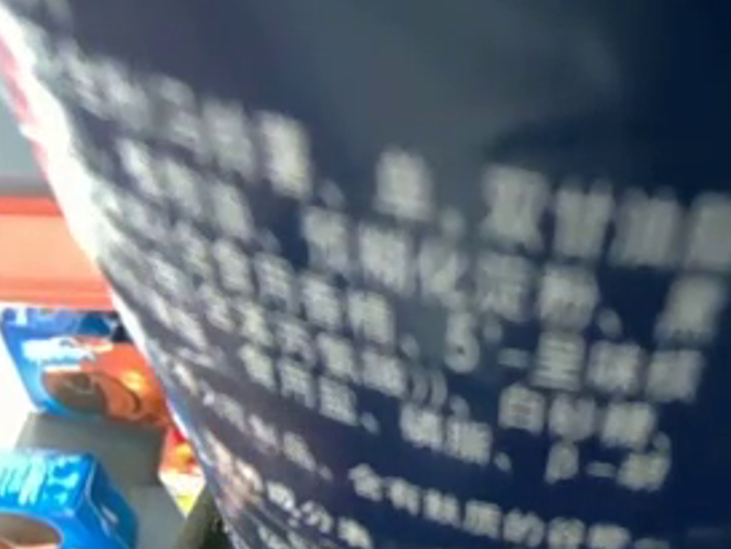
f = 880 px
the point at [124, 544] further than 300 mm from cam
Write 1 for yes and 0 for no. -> 1
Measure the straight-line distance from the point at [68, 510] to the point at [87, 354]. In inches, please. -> 4.9 in.
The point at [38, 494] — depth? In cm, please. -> 58.3 cm.
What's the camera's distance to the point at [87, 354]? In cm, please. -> 66.3 cm.
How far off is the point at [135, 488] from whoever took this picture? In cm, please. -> 67.9 cm.
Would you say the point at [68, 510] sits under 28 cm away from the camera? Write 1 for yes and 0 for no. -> 0
